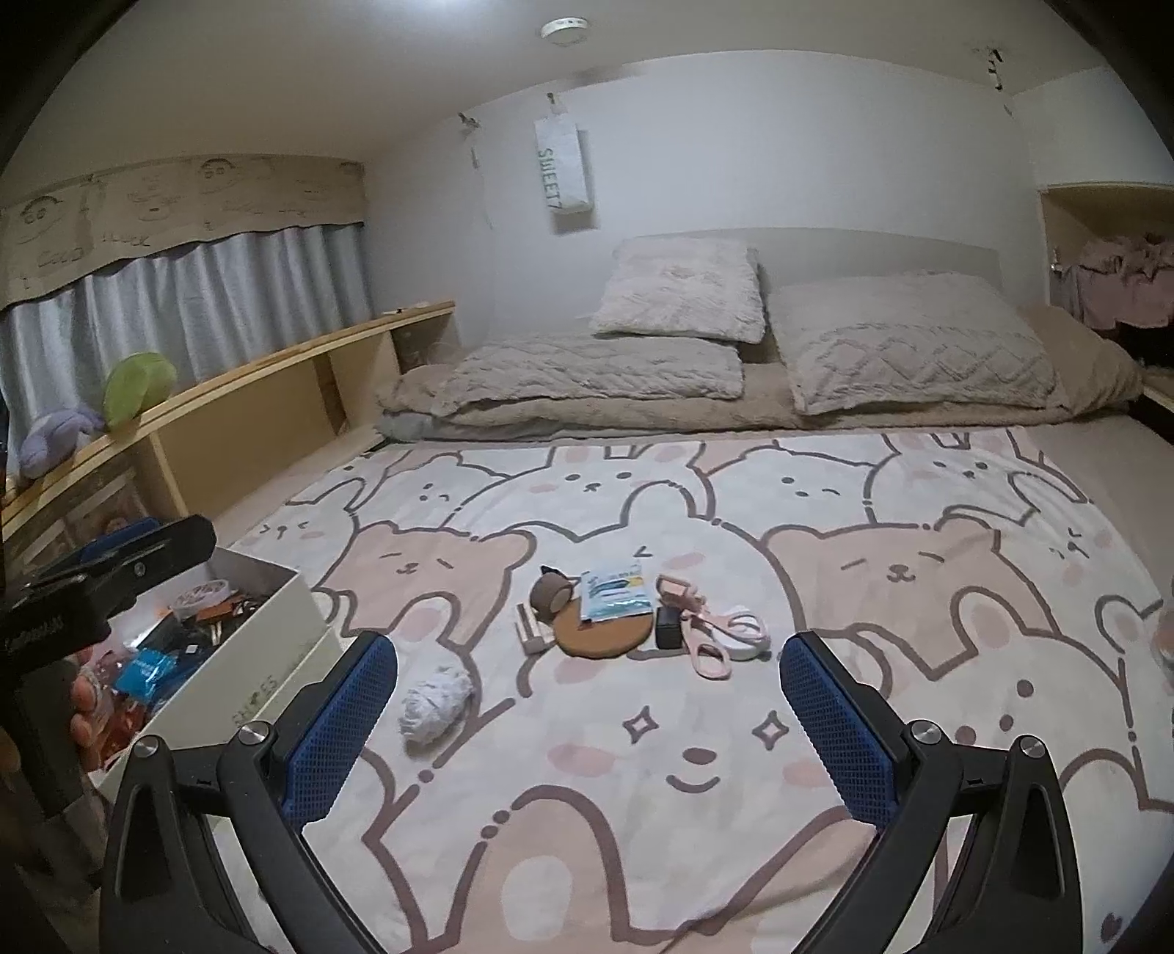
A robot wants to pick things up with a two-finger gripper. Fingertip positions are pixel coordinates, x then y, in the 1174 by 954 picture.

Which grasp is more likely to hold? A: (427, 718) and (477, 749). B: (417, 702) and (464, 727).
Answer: B

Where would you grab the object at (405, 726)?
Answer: [[401, 706], [454, 749]]

